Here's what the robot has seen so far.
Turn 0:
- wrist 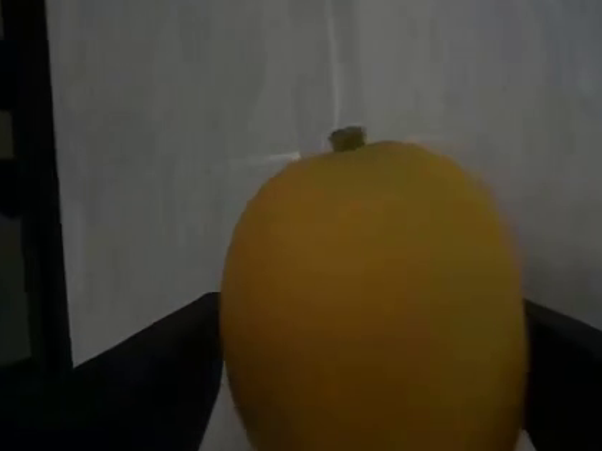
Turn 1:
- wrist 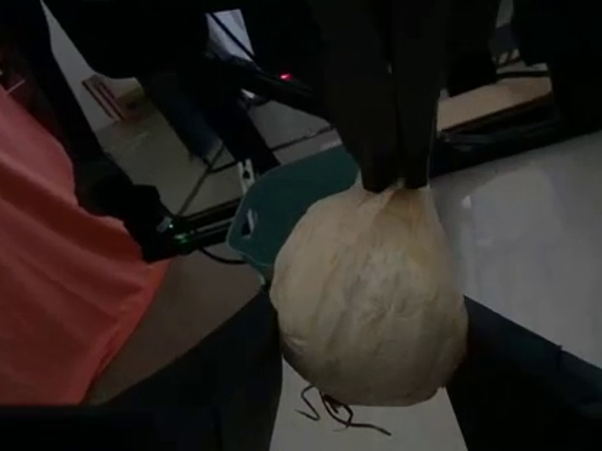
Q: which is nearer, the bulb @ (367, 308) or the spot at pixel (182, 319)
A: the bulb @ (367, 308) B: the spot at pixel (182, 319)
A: A
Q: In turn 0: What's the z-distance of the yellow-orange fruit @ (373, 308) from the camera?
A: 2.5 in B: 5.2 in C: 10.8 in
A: A
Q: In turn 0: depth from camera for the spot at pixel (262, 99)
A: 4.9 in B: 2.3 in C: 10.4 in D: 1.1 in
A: A
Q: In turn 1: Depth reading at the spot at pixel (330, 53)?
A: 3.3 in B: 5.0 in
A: A
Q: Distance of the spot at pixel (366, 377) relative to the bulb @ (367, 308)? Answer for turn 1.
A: 0.5 in
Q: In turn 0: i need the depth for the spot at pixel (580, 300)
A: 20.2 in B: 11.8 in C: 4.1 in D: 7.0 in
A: C
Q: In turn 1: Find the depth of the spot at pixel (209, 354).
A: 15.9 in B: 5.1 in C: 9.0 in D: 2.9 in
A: D
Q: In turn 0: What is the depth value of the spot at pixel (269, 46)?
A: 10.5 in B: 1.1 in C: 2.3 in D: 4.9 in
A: D
